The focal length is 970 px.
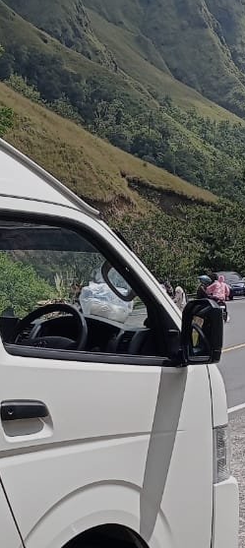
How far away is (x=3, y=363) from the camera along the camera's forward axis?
119 inches

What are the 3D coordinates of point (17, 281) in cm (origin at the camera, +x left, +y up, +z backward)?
(42, -3, -385)

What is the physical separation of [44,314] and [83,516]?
46.7 inches

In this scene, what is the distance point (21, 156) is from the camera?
3.40 meters

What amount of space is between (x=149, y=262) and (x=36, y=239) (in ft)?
217

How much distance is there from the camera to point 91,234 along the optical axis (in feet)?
11.9

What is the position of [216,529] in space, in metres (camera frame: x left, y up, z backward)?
(-0.40, -1.08, -4.03)

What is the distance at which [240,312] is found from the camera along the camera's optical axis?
118 feet

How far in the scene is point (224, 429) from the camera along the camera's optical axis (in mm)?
4146

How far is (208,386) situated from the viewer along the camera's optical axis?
4004 mm

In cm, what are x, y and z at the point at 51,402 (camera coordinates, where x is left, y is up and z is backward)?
(23, -42, -315)

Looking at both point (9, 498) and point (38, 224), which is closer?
point (9, 498)

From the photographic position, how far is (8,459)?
2981 millimetres

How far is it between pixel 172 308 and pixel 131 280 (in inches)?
10.4

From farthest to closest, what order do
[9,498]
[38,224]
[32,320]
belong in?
[32,320] → [38,224] → [9,498]

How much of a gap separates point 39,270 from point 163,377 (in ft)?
2.22

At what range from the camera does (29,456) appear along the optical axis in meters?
3.06

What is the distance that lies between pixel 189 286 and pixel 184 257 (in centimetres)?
1277

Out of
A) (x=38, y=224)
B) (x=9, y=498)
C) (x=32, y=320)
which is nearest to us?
(x=9, y=498)

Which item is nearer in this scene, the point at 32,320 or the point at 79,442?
the point at 79,442

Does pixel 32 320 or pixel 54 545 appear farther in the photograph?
pixel 32 320

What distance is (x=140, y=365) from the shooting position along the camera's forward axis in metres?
3.63

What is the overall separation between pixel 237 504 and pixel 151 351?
0.83 meters
